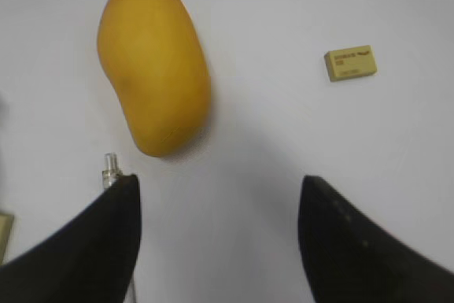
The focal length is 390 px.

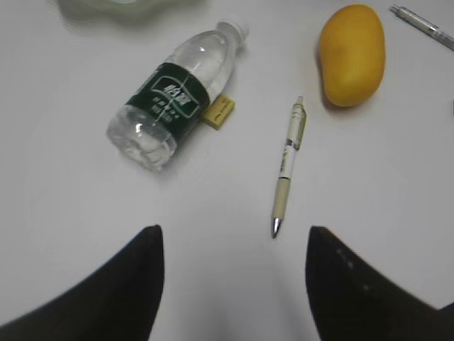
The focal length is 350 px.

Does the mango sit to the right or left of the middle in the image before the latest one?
Left.
